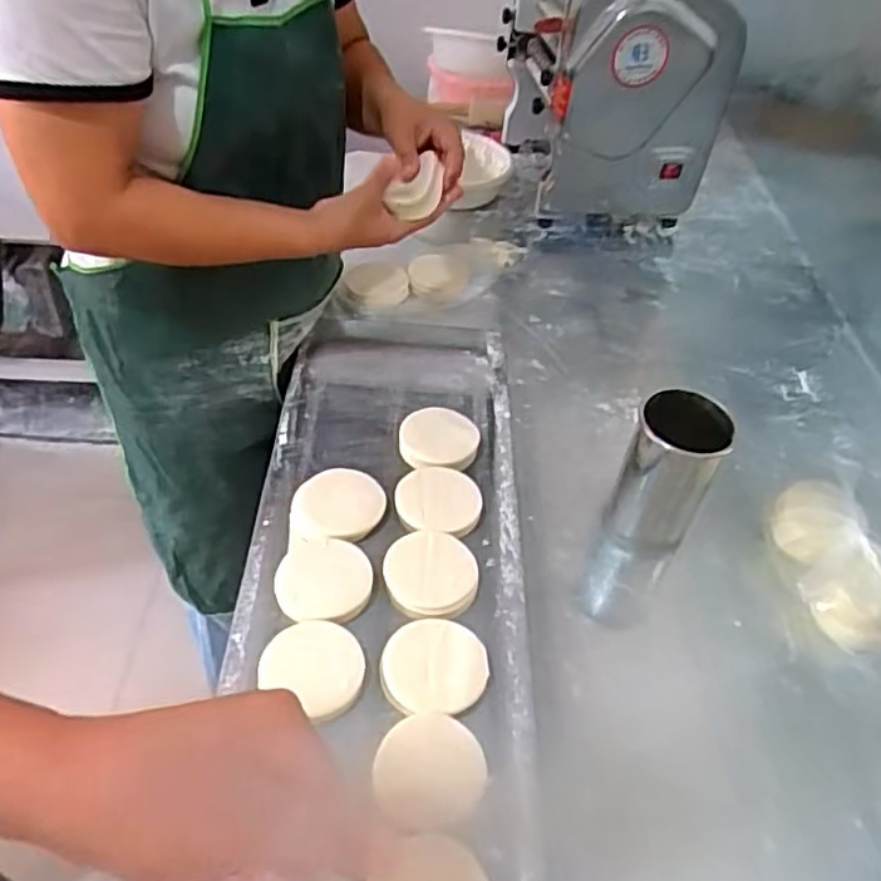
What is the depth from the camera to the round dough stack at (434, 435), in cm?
82.8
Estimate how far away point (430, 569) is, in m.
0.687
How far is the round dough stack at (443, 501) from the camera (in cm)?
76.6
